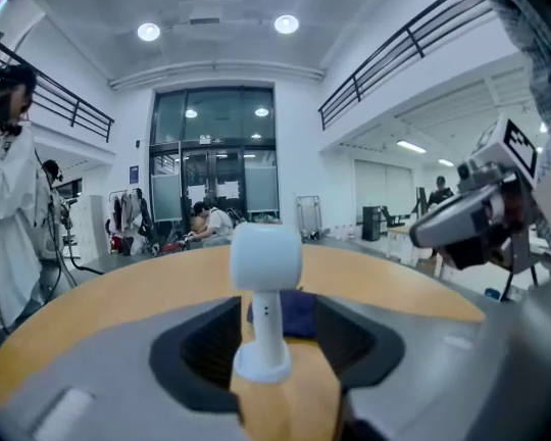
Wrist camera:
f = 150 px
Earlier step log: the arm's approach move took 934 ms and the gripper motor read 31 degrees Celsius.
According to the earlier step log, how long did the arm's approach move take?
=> 934 ms
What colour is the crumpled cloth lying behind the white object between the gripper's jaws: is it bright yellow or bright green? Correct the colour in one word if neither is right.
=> Purple
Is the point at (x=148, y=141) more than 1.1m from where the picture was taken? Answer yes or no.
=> yes
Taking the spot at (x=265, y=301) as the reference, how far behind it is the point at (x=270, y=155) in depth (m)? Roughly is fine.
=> 3.3m
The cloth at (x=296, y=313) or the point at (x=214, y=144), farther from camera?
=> the point at (x=214, y=144)
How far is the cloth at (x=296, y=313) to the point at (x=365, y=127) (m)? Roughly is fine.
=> 3.0m
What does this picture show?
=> A gripper with dark jaws is around a white object with a blocky top and a round base at a wood-coloured table, in a bright high-ceilinged room with several people and a tall glass doorway.
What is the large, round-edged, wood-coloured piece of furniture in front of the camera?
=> A table
